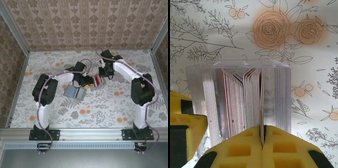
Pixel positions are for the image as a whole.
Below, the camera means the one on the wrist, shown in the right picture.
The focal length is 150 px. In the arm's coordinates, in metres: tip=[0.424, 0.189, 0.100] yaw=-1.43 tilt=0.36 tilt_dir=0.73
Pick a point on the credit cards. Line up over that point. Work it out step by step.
Credit cards: at (240, 100)
Spot straight below the gripper: (274, 99)
Error right in the image ≈ -0.030 m
Error up in the image ≈ 0.006 m
Image right, in the arm's axes = (cos(yaw), sin(yaw)) = (cos(-1.43), sin(-1.43)) = (0.140, -0.990)
Image up, in the arm's axes = (-sin(yaw), cos(yaw)) = (0.990, 0.140)
Move = error right · image right + error up · image up = -0.030 · (0.140, -0.990) + 0.006 · (0.990, 0.140) = (0.002, 0.031) m
Target = tip + move = (0.424, 0.189) + (0.002, 0.031) = (0.426, 0.220) m
Distance to move = √(0.002² + 0.031²) = 0.031 m
Lined up to begin with (within 0.02 m)? 0.031 ≥ 0.02, so no
